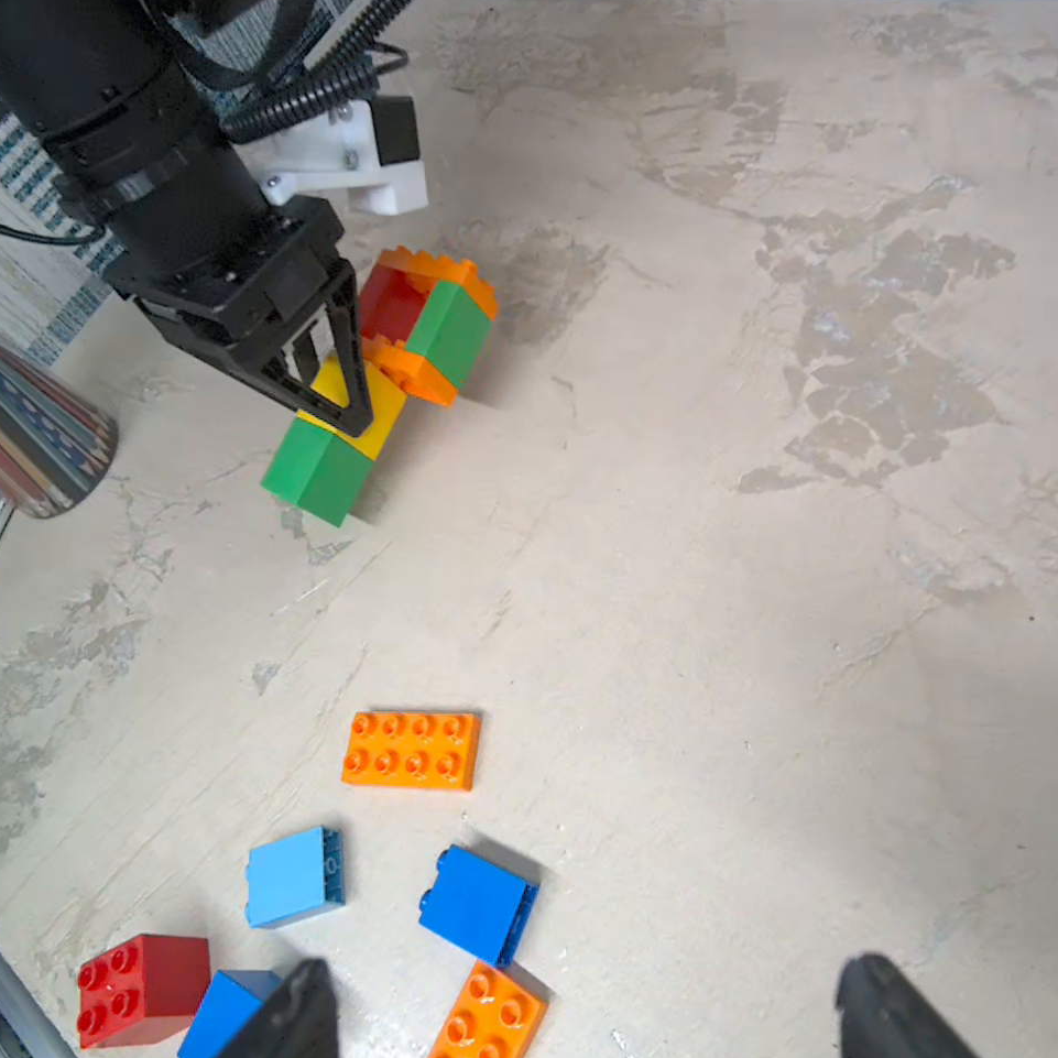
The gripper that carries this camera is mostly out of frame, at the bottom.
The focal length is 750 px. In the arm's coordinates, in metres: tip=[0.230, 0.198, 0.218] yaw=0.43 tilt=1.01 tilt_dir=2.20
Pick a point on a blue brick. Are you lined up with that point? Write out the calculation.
Blue brick: pixel (480, 900)
Going straight down, the gripper lands at: (760, 1032)
Gap right in the picture: about -0.107 m
Gap up in the picture: about 0.043 m
Picture right, in the arm's axes = (cos(yaw), sin(yaw)) = (cos(0.43), sin(0.43)) = (0.909, 0.417)
Picture up, in the arm's axes = (-sin(yaw), cos(yaw)) = (-0.417, 0.909)
Move = gap right * picture right + gap up * picture up = -0.107 * (0.909, 0.417) + 0.043 * (-0.417, 0.909) = (-0.115, -0.006) m
Target = tip + move = (0.230, 0.198) + (-0.115, -0.006) = (0.115, 0.192) m
Distance to move = sqrt((-0.115)^2 + (-0.006)^2) = 0.115 m
Lined up (within 0.02 m)? 0.115 >= 0.02, so no
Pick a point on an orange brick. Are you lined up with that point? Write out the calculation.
Orange brick: pixel (494, 1018)
Going straight down, the gripper lands at: (760, 1032)
Gap right in the picture: about -0.100 m
Gap up in the picture: about 0.003 m
Picture right, in the arm's axes = (cos(yaw), sin(yaw)) = (cos(0.43), sin(0.43)) = (0.909, 0.417)
Picture up, in the arm's axes = (-sin(yaw), cos(yaw)) = (-0.417, 0.909)
Move = gap right * picture right + gap up * picture up = -0.100 * (0.909, 0.417) + 0.003 * (-0.417, 0.909) = (-0.092, -0.039) m
Target = tip + move = (0.230, 0.198) + (-0.092, -0.039) = (0.138, 0.159) m
Distance to move = sqrt((-0.092)^2 + (-0.039)^2) = 0.100 m
Lined up (within 0.02 m)? 0.100 >= 0.02, so no
